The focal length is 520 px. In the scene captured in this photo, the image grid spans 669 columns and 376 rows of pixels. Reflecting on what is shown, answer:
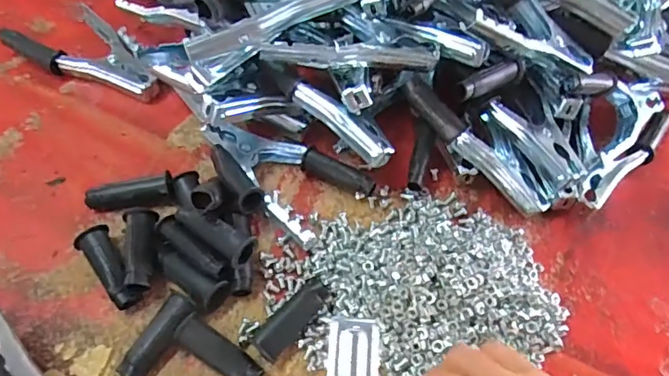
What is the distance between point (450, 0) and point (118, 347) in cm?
36.4

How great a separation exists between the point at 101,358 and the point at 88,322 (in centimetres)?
2.7

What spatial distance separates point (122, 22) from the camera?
514 millimetres

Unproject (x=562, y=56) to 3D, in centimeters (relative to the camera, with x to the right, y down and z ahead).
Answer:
(18.7, -10.8, 42.5)

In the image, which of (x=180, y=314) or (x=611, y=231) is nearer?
(x=180, y=314)

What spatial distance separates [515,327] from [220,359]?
0.661ft

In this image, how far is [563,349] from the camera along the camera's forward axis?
0.364 m

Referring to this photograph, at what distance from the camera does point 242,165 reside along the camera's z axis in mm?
409

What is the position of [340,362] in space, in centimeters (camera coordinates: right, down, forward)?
(0.2, 6.8, 20.2)

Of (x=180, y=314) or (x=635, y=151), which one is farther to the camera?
(x=635, y=151)

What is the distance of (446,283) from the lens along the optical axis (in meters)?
0.363

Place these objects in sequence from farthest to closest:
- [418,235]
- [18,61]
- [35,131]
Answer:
[18,61] → [35,131] → [418,235]

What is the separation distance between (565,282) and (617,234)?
0.223 ft

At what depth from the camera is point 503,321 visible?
1.184 feet

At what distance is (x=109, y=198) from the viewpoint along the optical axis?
0.391m

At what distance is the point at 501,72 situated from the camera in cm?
40.6

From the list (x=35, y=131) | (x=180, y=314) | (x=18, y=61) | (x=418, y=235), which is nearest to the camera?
(x=180, y=314)

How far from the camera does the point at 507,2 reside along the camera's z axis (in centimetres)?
42.4

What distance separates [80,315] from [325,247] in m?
0.175

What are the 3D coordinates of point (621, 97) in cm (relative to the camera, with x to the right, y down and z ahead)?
(26.2, -8.2, 47.3)

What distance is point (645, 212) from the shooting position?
43.5cm

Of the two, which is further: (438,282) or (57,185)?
(57,185)
